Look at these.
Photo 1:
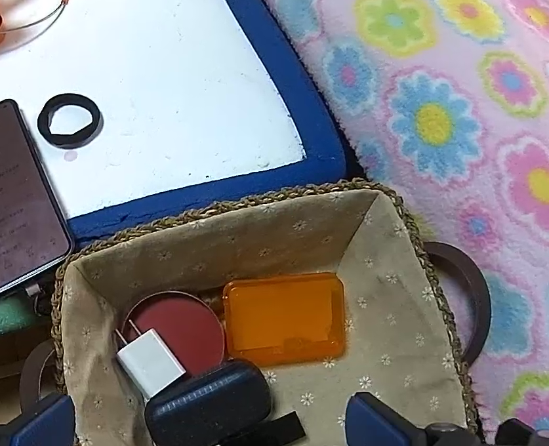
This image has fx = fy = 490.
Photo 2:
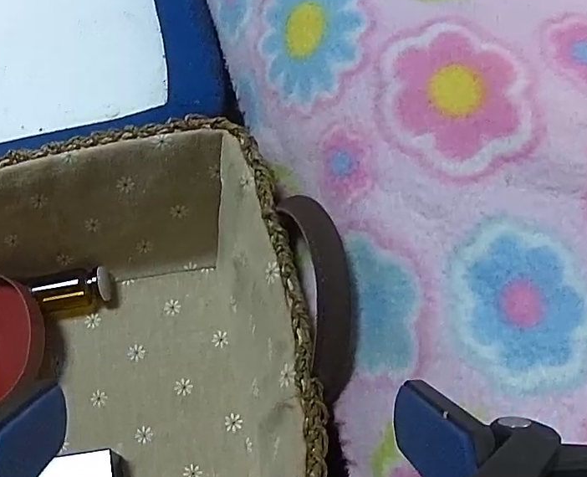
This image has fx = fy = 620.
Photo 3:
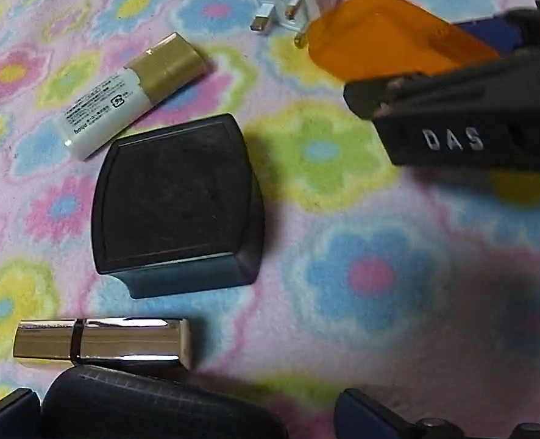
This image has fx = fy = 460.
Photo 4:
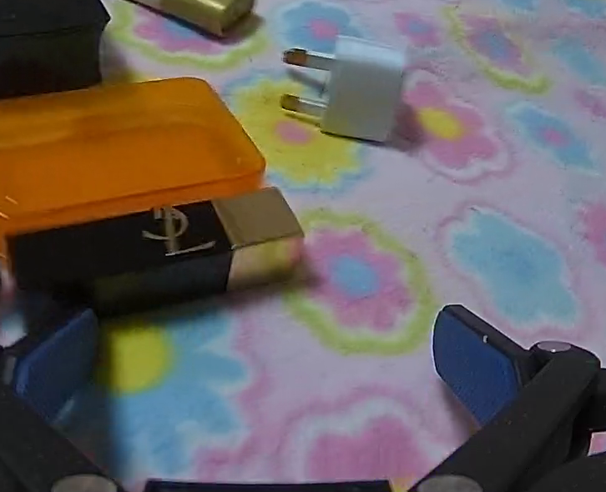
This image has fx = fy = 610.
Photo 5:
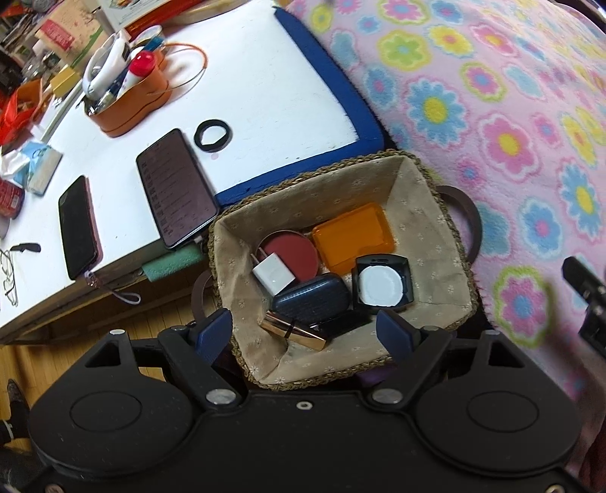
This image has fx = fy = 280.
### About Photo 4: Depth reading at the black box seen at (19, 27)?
0.20 meters.

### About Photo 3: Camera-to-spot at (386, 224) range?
0.18 meters.

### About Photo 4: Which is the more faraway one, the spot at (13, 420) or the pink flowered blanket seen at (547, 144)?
The pink flowered blanket seen at (547, 144).

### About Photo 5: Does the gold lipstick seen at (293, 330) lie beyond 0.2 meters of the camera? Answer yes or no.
Yes.

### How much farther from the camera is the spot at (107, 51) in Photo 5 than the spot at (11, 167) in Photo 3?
0.07 meters.

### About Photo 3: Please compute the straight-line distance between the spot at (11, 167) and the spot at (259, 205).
0.16 meters.

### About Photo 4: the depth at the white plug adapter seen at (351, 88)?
0.23 meters.

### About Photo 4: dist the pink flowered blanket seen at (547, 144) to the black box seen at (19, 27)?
0.23 meters.

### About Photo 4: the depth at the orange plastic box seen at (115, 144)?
0.18 meters.

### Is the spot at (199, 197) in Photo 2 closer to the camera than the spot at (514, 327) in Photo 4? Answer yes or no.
No.

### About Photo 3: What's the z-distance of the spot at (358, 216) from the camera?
0.18 meters.

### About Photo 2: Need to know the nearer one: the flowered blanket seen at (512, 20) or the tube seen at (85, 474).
The flowered blanket.

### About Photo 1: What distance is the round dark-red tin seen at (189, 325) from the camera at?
0.34 meters.

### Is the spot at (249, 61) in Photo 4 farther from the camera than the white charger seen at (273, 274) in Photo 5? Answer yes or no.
No.

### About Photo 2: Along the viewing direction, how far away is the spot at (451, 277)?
0.20 meters.

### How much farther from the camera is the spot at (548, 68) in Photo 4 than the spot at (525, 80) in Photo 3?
0.22 meters.

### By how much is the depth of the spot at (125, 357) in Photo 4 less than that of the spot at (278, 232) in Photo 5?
0.18 meters.

